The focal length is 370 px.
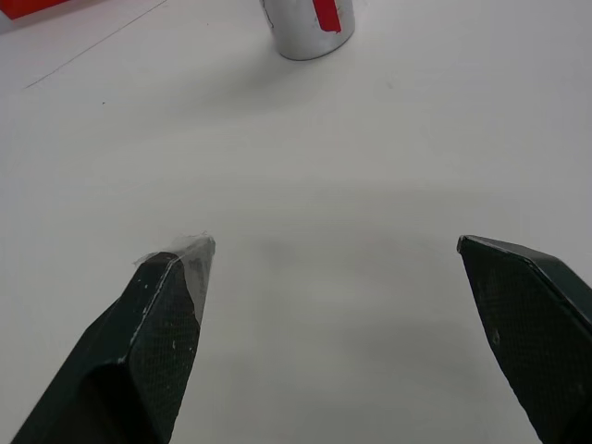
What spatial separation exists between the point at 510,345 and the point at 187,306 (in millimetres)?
69

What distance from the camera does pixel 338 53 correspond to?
0.207 meters

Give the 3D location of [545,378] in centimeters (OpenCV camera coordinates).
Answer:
(4.6, 2.8, 6.5)

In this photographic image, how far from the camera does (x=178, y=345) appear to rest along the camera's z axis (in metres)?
0.074

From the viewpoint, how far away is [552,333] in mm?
64

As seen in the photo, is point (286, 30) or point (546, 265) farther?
point (286, 30)

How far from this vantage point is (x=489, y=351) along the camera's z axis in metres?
0.081

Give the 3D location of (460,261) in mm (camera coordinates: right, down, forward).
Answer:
(49, 11, 108)

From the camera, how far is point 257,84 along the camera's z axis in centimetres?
21.5

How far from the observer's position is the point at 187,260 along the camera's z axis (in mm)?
80

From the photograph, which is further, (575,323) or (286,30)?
(286,30)

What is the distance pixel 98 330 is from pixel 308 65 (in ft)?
0.627

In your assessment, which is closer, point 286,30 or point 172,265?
point 172,265

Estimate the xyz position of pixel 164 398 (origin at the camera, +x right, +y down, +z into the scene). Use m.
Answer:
(-0.024, 0.032, 0.065)

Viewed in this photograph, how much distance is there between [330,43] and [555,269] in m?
0.181

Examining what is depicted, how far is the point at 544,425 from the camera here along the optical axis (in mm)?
65

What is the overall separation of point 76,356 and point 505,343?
83mm

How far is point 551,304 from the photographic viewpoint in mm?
64

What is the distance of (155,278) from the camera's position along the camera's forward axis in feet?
0.225
